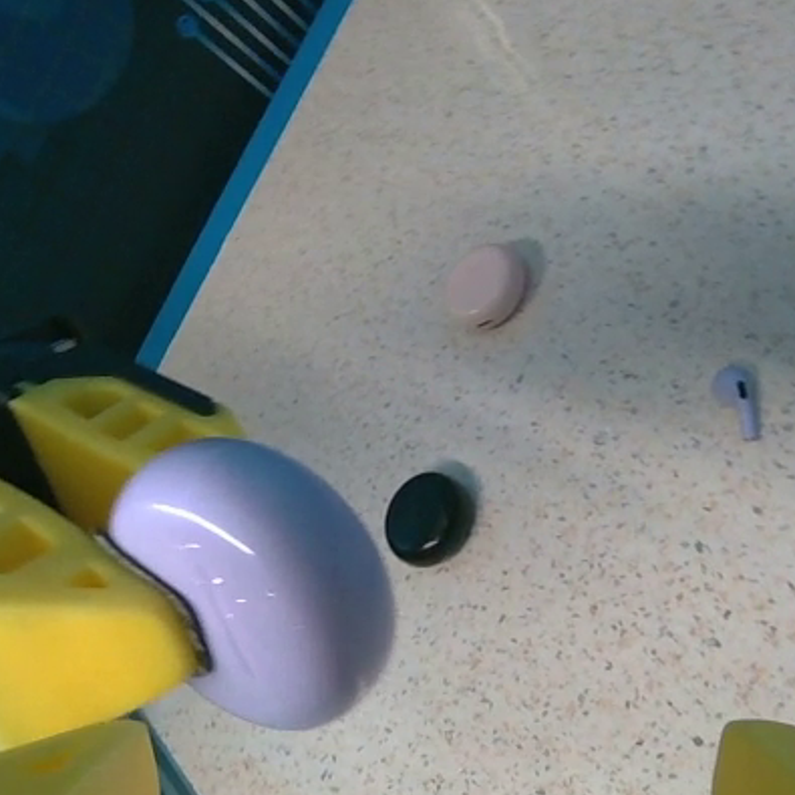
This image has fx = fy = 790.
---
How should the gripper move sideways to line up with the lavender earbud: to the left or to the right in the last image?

Right.

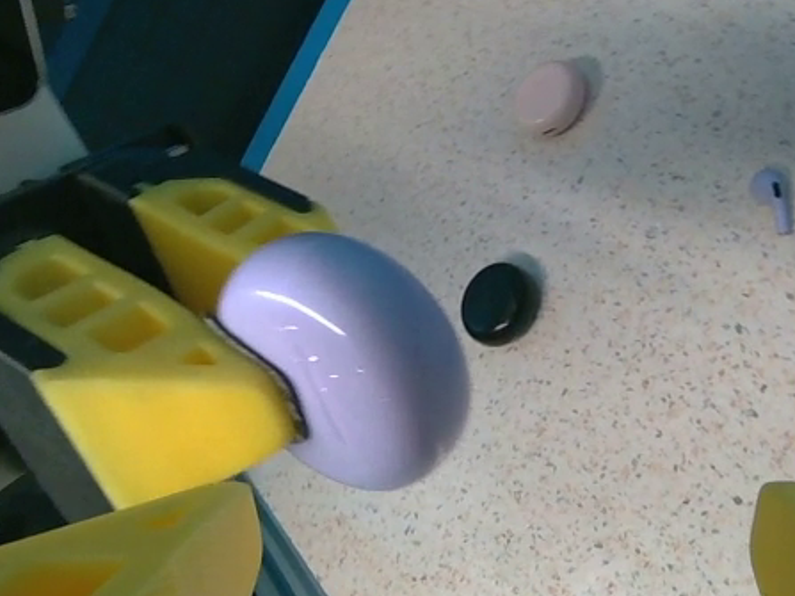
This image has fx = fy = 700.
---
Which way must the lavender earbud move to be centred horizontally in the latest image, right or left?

Left.

